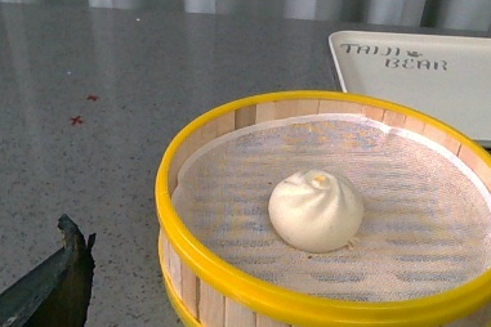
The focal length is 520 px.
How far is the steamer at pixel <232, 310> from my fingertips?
That's about 6.1 inches.

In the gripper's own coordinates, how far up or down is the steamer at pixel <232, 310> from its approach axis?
Go 4.7 inches down.

